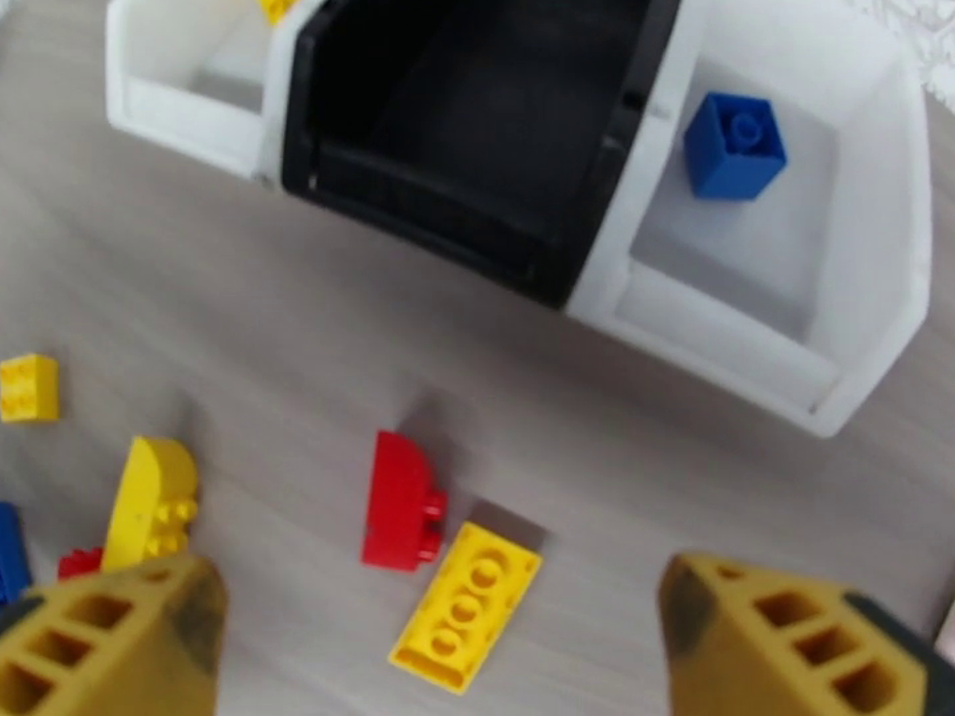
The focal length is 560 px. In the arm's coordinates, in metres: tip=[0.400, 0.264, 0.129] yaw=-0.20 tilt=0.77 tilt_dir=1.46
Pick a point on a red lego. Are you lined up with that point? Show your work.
Red lego: at (407, 506)
Spot straight below the gripper: (480, 532)
Error right in the image ≈ -0.024 m
Error up in the image ≈ 0.012 m
Image right, in the arm's axes = (cos(yaw), sin(yaw)) = (cos(-0.20), sin(-0.20)) = (0.980, -0.199)
Image up, in the arm's axes = (-sin(yaw), cos(yaw)) = (0.199, 0.980)
Move = error right · image right + error up · image up = -0.024 · (0.980, -0.199) + 0.012 · (0.199, 0.980) = (-0.021, 0.017) m
Target = tip + move = (0.400, 0.264) + (-0.021, 0.017) = (0.379, 0.281) m
Distance to move = √((-0.021)² + 0.017²) = 0.027 m
Lined up (within 0.02 m)? 0.027 ≥ 0.02, so no
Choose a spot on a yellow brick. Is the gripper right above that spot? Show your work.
Yellow brick: at (484, 577)
Spot straight below the gripper: (480, 532)
Error right in the image ≈ 0.000 m
Error up in the image ≈ -0.017 m
Image right, in the arm's axes = (cos(yaw), sin(yaw)) = (cos(-0.20), sin(-0.20)) = (0.980, -0.199)
Image up, in the arm's axes = (-sin(yaw), cos(yaw)) = (0.199, 0.980)
Move = error right · image right + error up · image up = 0.000 · (0.980, -0.199) + (-0.017) · (0.199, 0.980) = (-0.003, -0.017) m
Target = tip + move = (0.400, 0.264) + (-0.003, -0.017) = (0.397, 0.247) m
Distance to move = √((-0.003)² + (-0.017)²) = 0.017 m
Lined up (within 0.02 m)? 0.017 < 0.02, so yes
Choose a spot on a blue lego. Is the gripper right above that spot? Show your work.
Blue lego: at (735, 150)
Spot straight below the gripper: (480, 532)
Error right in the image ≈ 0.108 m
Error up in the image ≈ 0.139 m
Image right, in the arm's axes = (cos(yaw), sin(yaw)) = (cos(-0.20), sin(-0.20)) = (0.980, -0.199)
Image up, in the arm's axes = (-sin(yaw), cos(yaw)) = (0.199, 0.980)
Move = error right · image right + error up · image up = 0.108 · (0.980, -0.199) + 0.139 · (0.199, 0.980) = (0.134, 0.115) m
Target = tip + move = (0.400, 0.264) + (0.134, 0.115) = (0.534, 0.379) m
Distance to move = √(0.134² + 0.115²) = 0.177 m
Lined up (within 0.02 m)? 0.177 ≥ 0.02, so no
